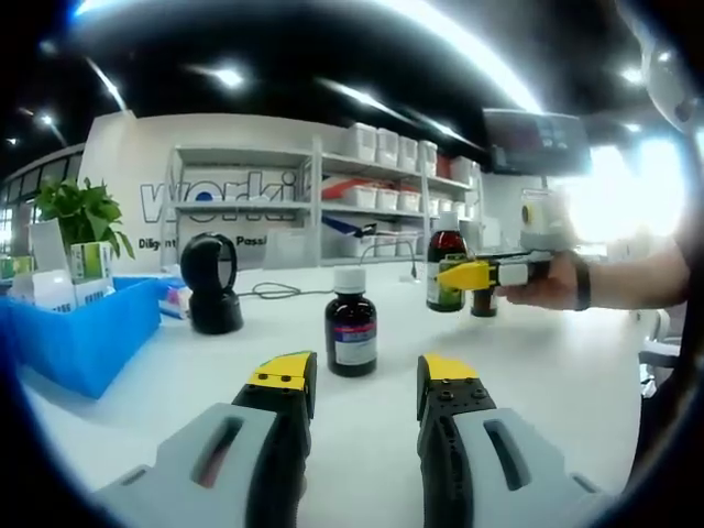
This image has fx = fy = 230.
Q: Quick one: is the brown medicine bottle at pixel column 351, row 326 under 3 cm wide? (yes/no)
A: no
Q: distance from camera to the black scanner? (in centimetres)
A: around 25.7 cm
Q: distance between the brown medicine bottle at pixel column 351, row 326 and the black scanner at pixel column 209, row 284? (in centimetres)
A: around 20.1 cm
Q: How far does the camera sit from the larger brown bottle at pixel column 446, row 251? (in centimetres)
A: around 24.5 cm
